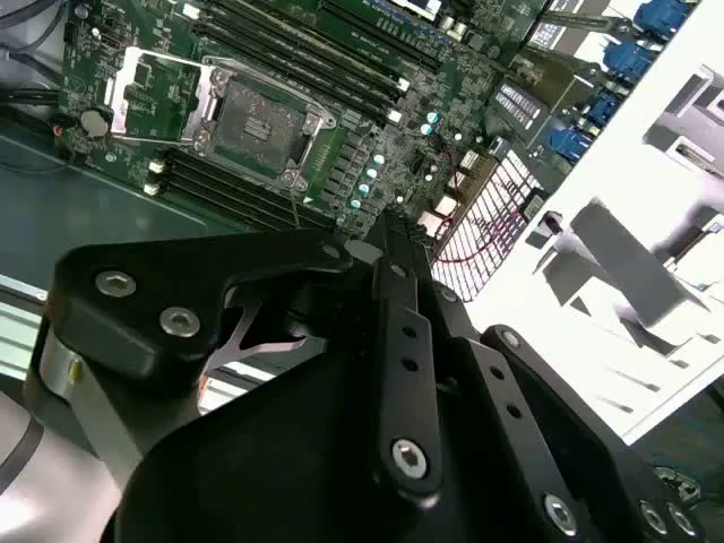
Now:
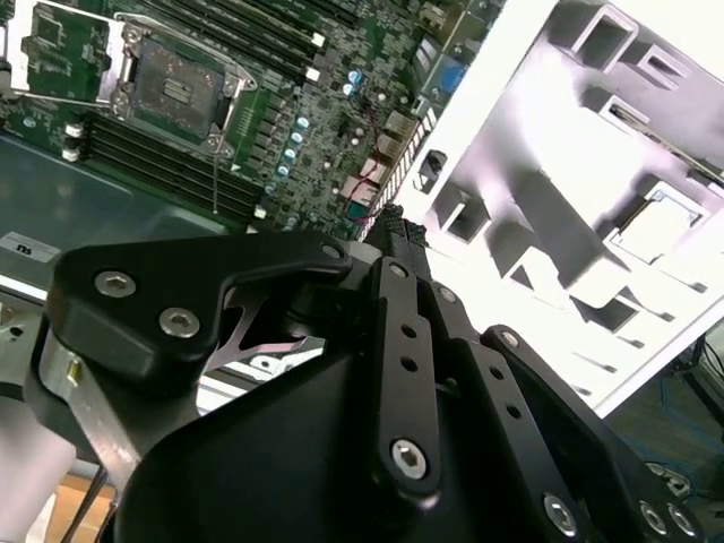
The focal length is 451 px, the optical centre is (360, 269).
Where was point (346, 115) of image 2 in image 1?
[420, 153]
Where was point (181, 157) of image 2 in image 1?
[256, 191]
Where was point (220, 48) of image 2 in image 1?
[302, 89]
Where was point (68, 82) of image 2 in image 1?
[152, 119]
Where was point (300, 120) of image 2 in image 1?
[376, 157]
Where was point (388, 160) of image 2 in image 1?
[462, 196]
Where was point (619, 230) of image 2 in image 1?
[675, 259]
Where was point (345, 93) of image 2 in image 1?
[422, 132]
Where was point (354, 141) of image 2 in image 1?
[428, 178]
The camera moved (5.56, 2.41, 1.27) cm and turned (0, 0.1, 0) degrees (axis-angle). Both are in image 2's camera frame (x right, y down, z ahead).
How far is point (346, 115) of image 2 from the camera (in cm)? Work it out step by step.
Same point in image 1: (420, 153)
Lens distortion: small
Without the rotation = (420, 153) rotated by (0, -0.1, 0) degrees = (419, 153)
Parallax in x = 419 - 346 = 73 px
Pixels from centre = 419 - 360 = 59 px
Depth = (focal length * move right - pixels from centre * move ahead) / parallax = (451 * 5.56 - 59 * 1.27) / 73 = (2507.56 - 74.93) / 73 = 2432.63 / 73 = 33.3 cm
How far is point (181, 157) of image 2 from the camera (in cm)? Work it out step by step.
Same point in image 1: (256, 191)
Lens distortion: small
Without the rotation = (256, 191) rotated by (0, -0.1, 0) degrees = (255, 191)
Parallax in x = 255 - 181 = 74 px
Pixels from centre = 255 - 360 = -105 px
Depth = (focal length * move right - pixels from centre * move ahead) / parallax = (451 * 5.56 - (-105) * 1.27) / 74 = (2507.56 - (-133.35)) / 74 = 2640.91 / 74 = 35.7 cm
